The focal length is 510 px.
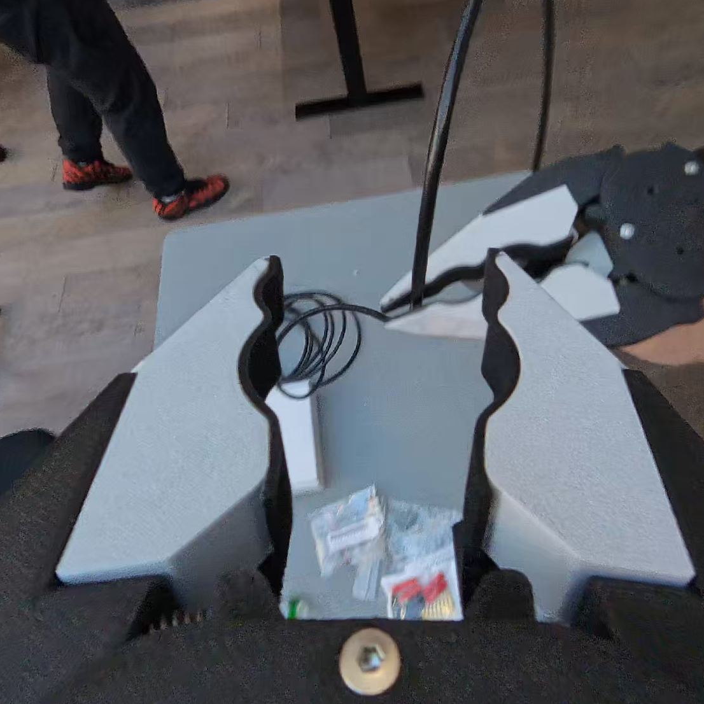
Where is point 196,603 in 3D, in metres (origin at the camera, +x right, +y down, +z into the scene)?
(-0.019, 0.032, 0.071)

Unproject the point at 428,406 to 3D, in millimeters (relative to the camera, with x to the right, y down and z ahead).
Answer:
(127, 82, 828)

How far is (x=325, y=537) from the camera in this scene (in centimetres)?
76.9

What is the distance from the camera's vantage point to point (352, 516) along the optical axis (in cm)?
77.4

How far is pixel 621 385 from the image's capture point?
8.6 cm

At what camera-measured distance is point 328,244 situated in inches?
38.62

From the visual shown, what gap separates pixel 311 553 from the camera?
767 mm

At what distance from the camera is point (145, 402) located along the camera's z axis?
0.294 feet

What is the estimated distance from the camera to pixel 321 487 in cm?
78.8

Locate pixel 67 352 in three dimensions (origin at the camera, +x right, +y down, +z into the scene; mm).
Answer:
(-975, -13, 1867)

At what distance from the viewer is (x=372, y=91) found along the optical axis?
85.61 inches

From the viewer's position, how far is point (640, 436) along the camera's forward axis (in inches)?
3.05

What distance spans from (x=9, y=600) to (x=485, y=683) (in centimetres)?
5.4
